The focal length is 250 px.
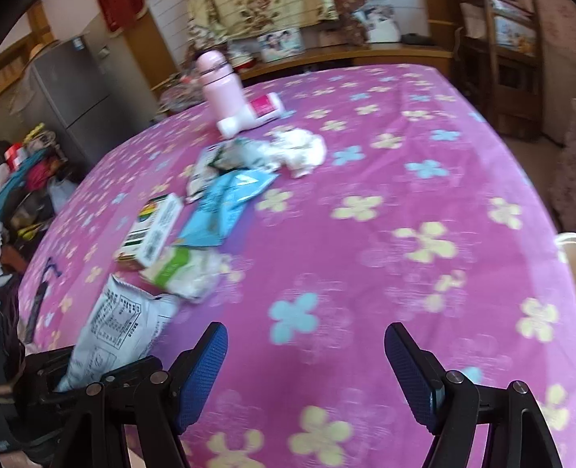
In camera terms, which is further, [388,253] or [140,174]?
[140,174]

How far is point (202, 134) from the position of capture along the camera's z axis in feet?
1.648

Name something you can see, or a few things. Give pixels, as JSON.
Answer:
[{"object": "fridge", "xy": [82, 95]}]

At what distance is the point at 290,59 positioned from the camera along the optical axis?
3.906ft

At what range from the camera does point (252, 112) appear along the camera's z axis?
15.19 inches

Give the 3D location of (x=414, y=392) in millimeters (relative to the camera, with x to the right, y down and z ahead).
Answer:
(43, 53, 64)

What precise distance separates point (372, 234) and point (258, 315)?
0.111 meters

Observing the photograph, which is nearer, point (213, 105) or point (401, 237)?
point (401, 237)

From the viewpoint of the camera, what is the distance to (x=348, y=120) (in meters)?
0.345

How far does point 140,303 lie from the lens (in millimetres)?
165

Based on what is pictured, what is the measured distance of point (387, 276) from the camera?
0.167 m

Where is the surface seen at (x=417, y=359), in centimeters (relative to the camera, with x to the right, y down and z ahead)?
(4.6, 4.4, 7.1)

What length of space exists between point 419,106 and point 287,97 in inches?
11.34

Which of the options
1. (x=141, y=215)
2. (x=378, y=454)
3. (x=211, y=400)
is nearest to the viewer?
(x=378, y=454)

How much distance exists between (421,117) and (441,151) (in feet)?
0.328

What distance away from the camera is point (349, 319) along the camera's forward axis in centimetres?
15.5

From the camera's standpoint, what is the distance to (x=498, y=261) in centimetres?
14.2

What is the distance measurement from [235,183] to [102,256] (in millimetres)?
273
